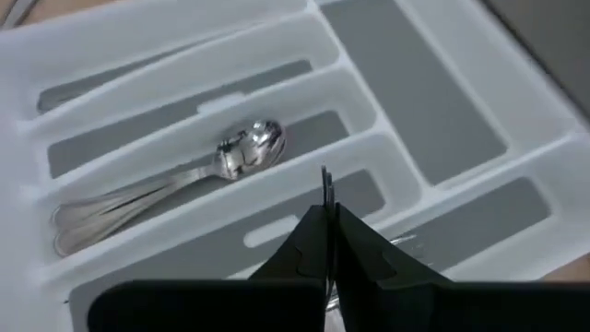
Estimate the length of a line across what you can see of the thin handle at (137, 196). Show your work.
True size ≈ 11.2 cm
Edges: (58, 233), (204, 166)
Size in the image = √((204 − 58)² + (233 − 166)²) = 161 px
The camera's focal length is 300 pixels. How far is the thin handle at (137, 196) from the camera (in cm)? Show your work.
Depth = focal length × true size ÷ size in the image = 300 × 11.2 ÷ 161 = 20.9 cm
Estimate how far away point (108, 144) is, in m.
0.239
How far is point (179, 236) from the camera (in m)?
0.208
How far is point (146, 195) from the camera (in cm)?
21.9
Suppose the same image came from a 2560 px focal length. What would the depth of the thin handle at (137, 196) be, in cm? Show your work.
Depth = focal length × true size ÷ size in the image = 2560 × 11.2 ÷ 161 = 178.1 cm
